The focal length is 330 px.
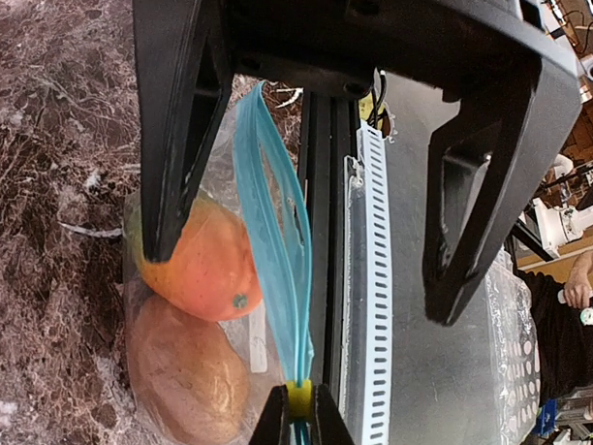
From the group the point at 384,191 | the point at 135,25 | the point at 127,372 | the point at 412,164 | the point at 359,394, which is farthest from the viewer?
the point at 412,164

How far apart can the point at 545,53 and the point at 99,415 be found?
266 millimetres

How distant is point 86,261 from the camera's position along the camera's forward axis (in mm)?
183

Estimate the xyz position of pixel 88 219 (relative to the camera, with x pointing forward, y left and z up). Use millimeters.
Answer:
(191, 138, 2)

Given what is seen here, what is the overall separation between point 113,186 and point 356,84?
0.180m

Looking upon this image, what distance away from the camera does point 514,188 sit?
74 millimetres

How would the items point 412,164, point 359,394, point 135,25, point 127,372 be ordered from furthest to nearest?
point 412,164 → point 359,394 → point 127,372 → point 135,25

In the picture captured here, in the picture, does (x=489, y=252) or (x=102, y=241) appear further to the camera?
(x=102, y=241)

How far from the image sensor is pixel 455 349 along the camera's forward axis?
37.7 cm

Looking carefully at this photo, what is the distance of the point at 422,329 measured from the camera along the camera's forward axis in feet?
1.142

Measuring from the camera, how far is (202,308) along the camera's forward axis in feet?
0.441

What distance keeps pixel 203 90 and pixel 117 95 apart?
6.96 inches

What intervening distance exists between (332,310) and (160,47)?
0.844ft

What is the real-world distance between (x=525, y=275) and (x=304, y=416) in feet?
3.152

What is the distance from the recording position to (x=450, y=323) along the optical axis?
0.280 ft

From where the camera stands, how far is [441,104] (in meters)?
0.598

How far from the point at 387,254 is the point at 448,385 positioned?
190mm

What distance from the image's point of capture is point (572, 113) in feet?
0.221

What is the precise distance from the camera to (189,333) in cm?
14.0

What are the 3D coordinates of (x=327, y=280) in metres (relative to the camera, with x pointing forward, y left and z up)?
(0.292, -0.028, -0.052)

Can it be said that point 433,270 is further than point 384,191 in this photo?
No

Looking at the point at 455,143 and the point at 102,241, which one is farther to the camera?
the point at 102,241

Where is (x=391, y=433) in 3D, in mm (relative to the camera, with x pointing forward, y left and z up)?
(278, -96, -211)
